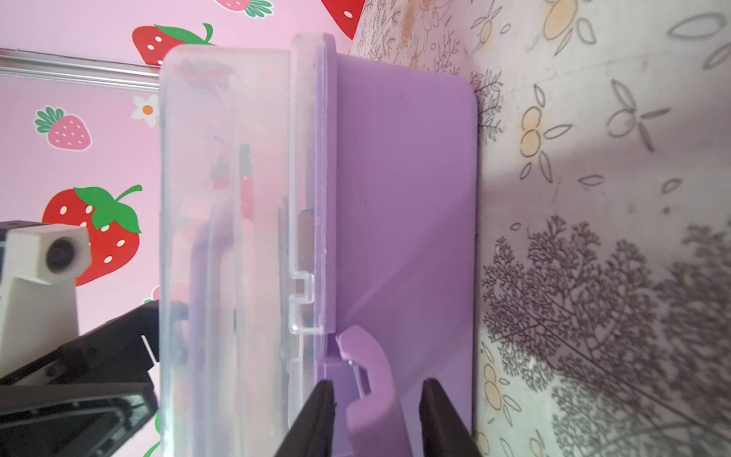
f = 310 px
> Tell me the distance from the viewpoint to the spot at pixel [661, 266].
The estimated depth of the spot at pixel [661, 266] from the camera is 6.7 centimetres.
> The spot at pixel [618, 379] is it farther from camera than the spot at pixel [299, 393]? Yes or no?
no
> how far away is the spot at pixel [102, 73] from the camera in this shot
From where the picture was taken, the spot at pixel [102, 73] is about 60.7 centimetres away.
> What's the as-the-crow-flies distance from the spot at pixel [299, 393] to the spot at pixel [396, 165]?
A straight line from the spot at pixel [299, 393] to the spot at pixel [396, 165] would be 8.7 centimetres long.
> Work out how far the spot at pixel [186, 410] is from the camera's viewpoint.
The estimated depth of the spot at pixel [186, 410] from the camera is 11.8 centimetres.
